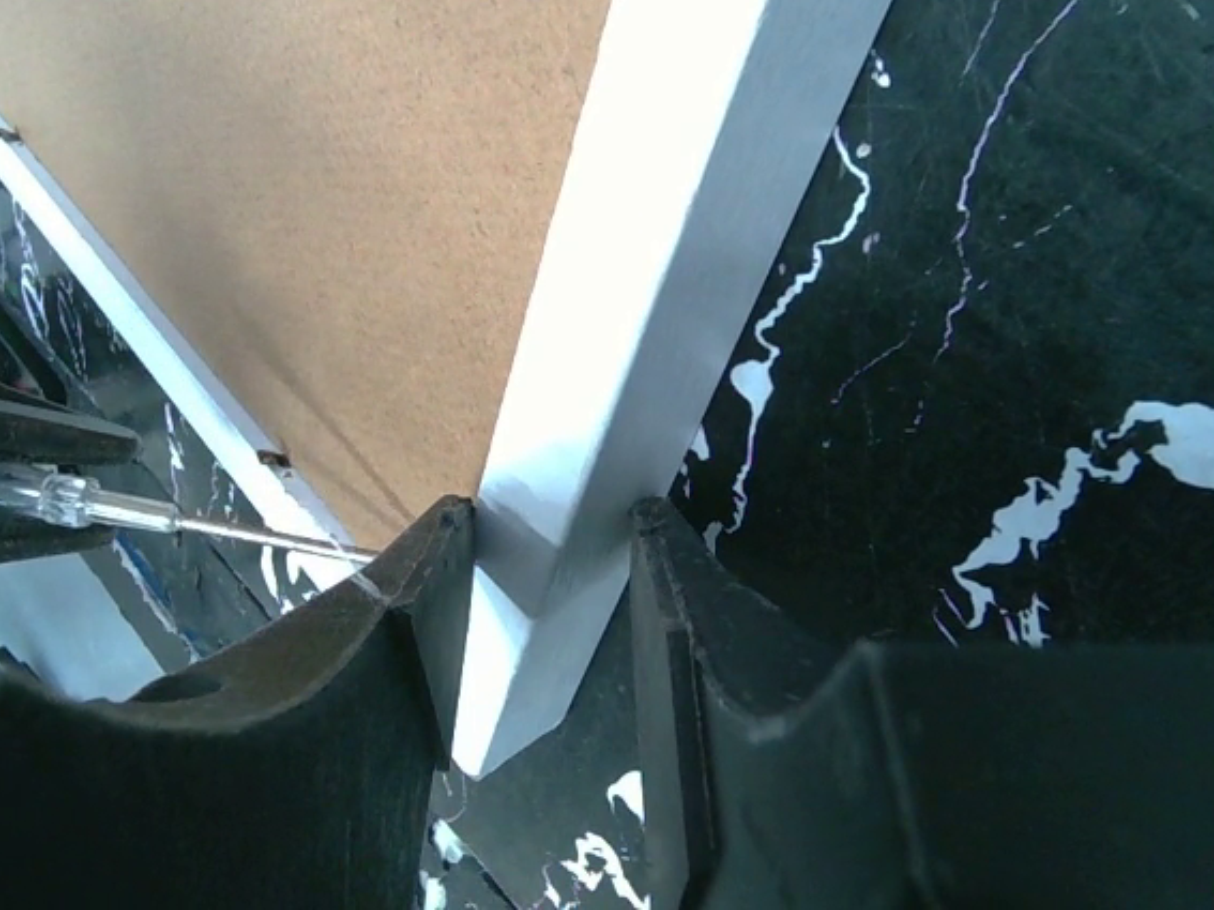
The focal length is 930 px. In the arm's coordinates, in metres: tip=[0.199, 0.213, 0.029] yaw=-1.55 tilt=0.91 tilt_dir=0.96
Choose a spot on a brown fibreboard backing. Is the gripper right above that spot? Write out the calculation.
Brown fibreboard backing: at (283, 63)
Going straight down, the gripper lands at: (548, 515)
Error right in the image ≈ -0.063 m
Error up in the image ≈ 0.067 m
Image right, in the arm's axes = (cos(yaw), sin(yaw)) = (cos(-1.55), sin(-1.55)) = (0.021, -1.000)
Image up, in the arm's axes = (-sin(yaw), cos(yaw)) = (1.000, 0.021)
Move = error right · image right + error up · image up = -0.063 · (0.021, -1.000) + 0.067 · (1.000, 0.021) = (0.066, 0.064) m
Goal = tip + move = (0.199, 0.213) + (0.066, 0.064) = (0.265, 0.277) m
Distance to move = √(0.066² + 0.064²) = 0.092 m
Lined up (within 0.02 m)? 0.092 ≥ 0.02, so no
